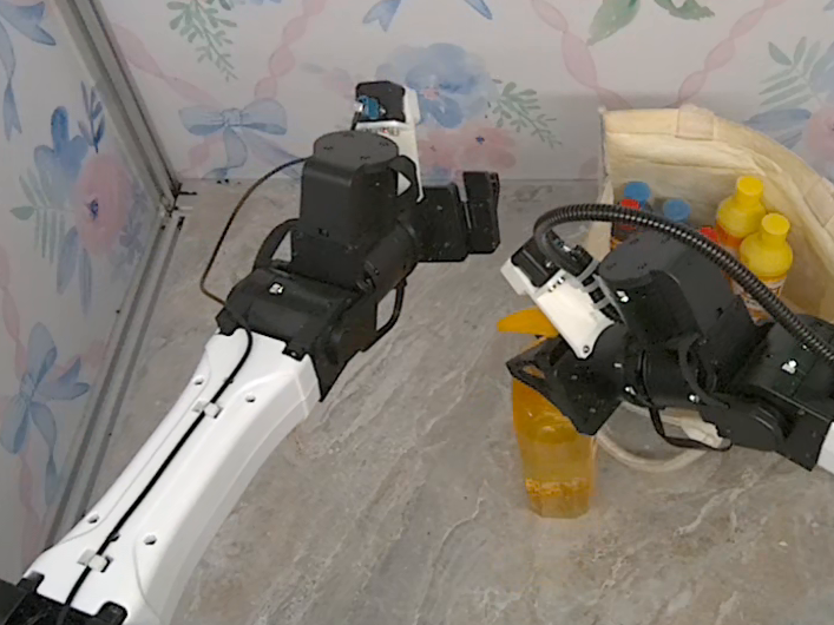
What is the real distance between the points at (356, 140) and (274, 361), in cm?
16.6
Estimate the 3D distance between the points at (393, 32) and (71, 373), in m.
0.559
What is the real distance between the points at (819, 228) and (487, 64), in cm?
48.7
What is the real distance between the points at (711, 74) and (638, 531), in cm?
58.0
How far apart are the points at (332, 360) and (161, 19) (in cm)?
70.2
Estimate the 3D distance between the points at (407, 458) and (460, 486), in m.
0.070
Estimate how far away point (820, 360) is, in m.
0.500
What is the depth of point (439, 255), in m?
0.709
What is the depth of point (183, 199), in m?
1.253
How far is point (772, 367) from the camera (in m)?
0.523
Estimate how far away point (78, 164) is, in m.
1.069
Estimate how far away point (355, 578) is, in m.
0.893
